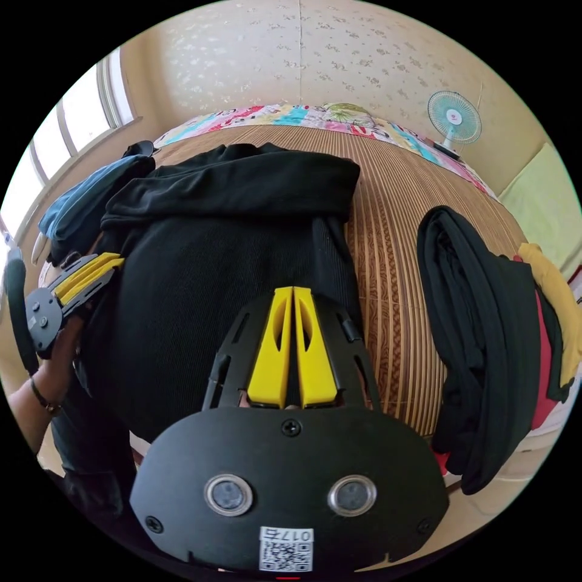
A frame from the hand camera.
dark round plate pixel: no dark round plate visible
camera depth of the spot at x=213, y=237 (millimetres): 190
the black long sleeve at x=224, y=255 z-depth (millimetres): 179
